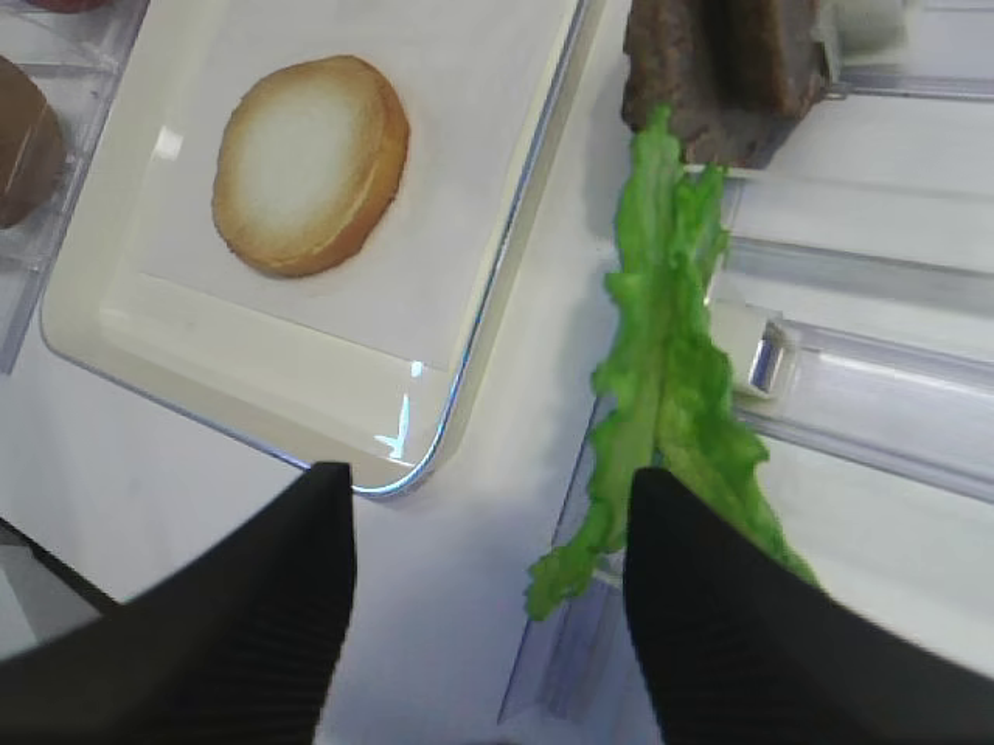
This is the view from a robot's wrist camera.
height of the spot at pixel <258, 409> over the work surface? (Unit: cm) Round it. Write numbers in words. Zero centimetres.
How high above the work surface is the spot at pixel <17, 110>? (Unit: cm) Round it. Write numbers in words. Four centimetres.
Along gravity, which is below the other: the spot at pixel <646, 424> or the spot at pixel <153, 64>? The spot at pixel <153, 64>.
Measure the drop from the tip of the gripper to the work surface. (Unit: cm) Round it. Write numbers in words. Thirteen centimetres.
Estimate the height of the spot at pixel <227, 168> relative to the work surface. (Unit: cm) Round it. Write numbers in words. Two centimetres.
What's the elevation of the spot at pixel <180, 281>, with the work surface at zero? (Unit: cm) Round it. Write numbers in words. Zero centimetres.
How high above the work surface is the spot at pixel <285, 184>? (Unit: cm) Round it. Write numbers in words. Two centimetres.
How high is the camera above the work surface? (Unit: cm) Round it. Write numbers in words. Twenty-four centimetres.
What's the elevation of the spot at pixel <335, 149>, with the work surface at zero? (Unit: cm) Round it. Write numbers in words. Two centimetres.
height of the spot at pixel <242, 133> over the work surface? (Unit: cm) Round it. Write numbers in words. Two centimetres.
